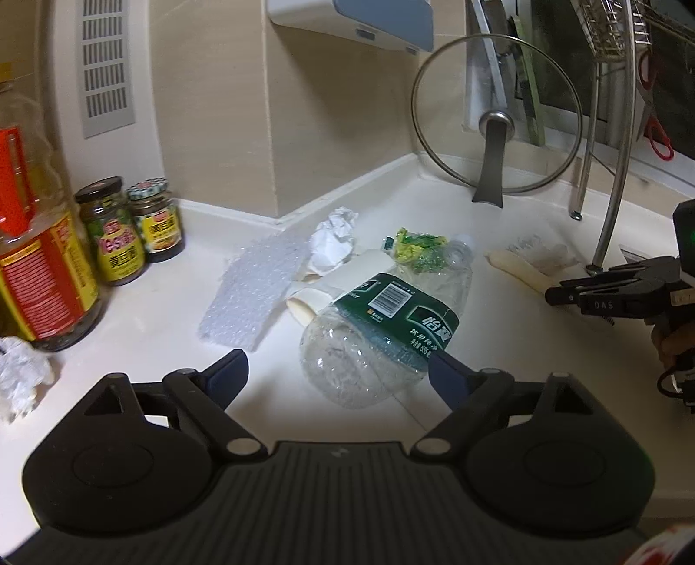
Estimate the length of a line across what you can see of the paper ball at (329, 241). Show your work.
Physical span ≈ 4.8 cm
Edge pixels: (310, 239), (354, 244)
Apparent span = sqrt((354 - 310)^2 + (244 - 239)^2) = 44 px
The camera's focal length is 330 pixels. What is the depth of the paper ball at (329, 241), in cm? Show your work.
Distance from the camera = focal length * physical span / apparent span = 330 * 4.8 / 44 = 36.0 cm
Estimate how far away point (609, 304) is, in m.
0.202
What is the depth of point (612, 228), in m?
0.306
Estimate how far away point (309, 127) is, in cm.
33.7
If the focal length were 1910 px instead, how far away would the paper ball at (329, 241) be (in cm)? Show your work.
Distance from the camera = focal length * physical span / apparent span = 1910 * 4.8 / 44 = 208.4 cm
